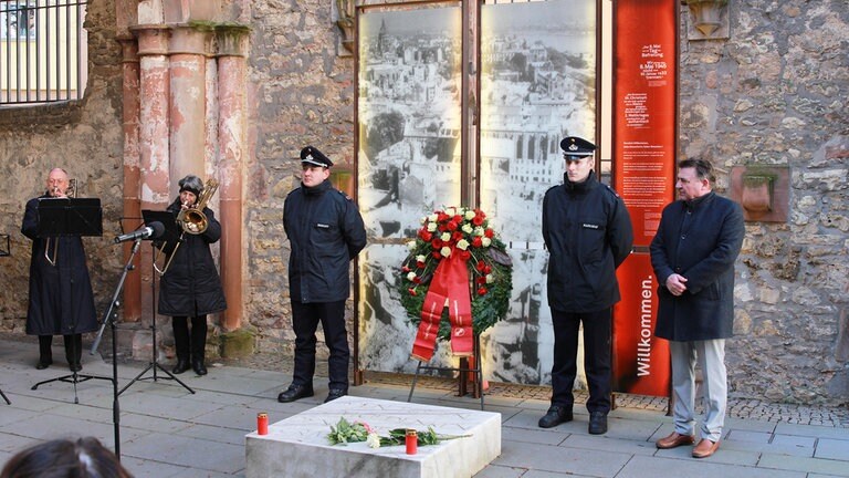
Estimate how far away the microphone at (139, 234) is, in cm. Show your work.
Opposite edges: (114, 240), (164, 227)
Physical span across the line of sight ≈ 33.5 cm
Apparent span = √((164 - 114)² + (240 - 227)²) = 52 px
Focal length ≈ 990 px
Depth = focal length · physical span / apparent span = 990 · 33.5 / 52 = 637.8 cm
